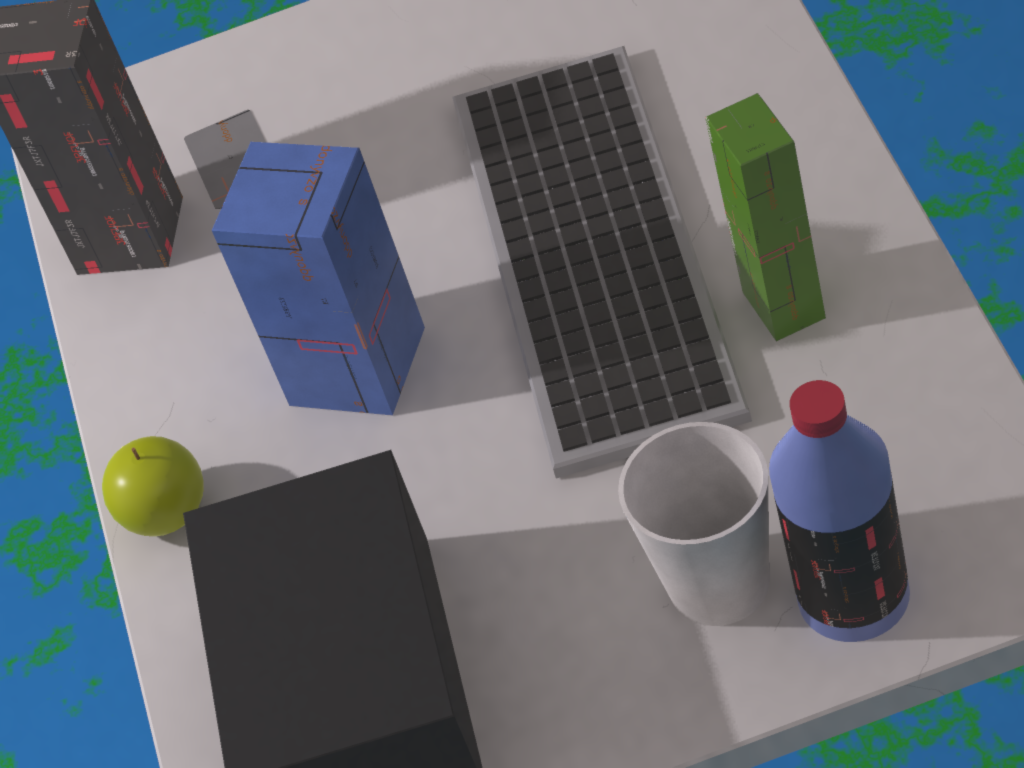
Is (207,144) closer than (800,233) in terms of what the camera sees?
No

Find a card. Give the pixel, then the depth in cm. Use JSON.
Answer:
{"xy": [222, 152], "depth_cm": 190.0}

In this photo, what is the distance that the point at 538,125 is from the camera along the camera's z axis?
1825 millimetres

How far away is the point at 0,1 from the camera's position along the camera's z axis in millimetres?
3427

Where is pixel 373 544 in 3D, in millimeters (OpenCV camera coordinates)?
(-82, 95, 1521)

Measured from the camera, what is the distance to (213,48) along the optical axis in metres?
1.98

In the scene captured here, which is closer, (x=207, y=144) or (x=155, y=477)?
(x=155, y=477)

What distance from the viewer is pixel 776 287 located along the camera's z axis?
1.64 meters

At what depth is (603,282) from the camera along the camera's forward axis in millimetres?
1724

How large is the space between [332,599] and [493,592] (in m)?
0.14

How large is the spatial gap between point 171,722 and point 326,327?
0.878 feet

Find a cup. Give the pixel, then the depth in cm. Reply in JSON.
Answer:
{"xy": [698, 503], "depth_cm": 156.0}

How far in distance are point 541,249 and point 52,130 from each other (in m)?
0.34

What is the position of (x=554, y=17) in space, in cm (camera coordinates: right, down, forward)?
(3.2, -27.3, 191.8)

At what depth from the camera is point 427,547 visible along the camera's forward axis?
1616mm

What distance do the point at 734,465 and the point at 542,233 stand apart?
0.30 meters

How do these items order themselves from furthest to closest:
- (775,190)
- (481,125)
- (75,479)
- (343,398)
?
(75,479) → (481,125) → (343,398) → (775,190)

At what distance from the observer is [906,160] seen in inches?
114.60

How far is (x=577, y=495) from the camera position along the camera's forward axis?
5.361 feet
